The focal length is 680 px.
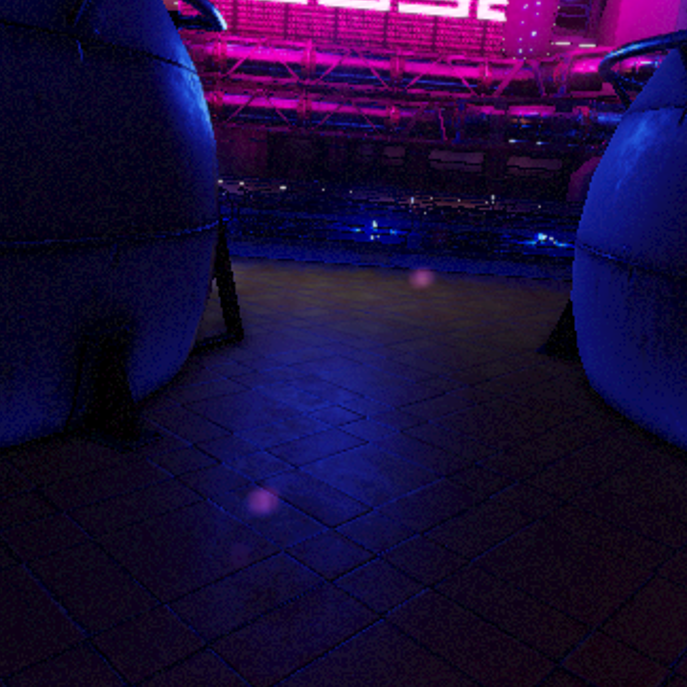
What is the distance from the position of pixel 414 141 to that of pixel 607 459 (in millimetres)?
35398

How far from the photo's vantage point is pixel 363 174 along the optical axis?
144 ft

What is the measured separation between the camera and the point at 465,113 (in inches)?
1370

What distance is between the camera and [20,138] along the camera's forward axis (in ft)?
16.0

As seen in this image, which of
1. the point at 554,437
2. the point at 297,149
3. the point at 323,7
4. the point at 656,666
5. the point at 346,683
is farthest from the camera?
the point at 297,149

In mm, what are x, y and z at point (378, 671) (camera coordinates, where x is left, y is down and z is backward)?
(-184, 1698, -3429)

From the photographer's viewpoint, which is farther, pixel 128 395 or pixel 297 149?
pixel 297 149

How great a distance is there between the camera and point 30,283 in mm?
5116

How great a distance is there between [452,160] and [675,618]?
41989 mm

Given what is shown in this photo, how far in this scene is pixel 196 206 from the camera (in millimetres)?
6702

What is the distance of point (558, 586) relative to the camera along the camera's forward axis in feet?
14.0

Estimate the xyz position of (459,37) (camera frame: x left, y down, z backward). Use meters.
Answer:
(-6.71, -17.55, -39.83)

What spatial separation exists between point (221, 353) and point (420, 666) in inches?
227

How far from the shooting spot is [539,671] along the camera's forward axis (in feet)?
11.5

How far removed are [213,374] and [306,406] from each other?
4.58ft

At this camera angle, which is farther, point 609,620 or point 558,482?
point 558,482

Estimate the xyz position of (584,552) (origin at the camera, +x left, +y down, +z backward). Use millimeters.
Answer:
(-1693, 1472, -4667)

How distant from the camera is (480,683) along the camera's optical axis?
339 centimetres

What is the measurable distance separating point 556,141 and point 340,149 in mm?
15543

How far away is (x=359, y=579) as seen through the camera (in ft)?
13.7

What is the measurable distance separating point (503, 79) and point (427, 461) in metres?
37.7

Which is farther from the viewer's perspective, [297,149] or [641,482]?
[297,149]

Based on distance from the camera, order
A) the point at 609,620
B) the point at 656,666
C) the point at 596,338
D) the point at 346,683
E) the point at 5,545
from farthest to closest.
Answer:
the point at 596,338, the point at 5,545, the point at 609,620, the point at 656,666, the point at 346,683
